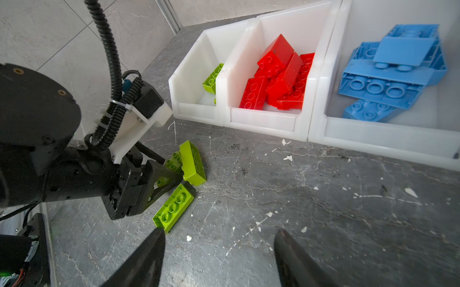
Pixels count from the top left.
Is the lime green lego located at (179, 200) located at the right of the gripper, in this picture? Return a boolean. false
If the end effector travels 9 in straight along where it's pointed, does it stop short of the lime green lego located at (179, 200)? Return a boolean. false
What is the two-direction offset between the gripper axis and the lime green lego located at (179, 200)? left 2.3 in, down 3.8 in
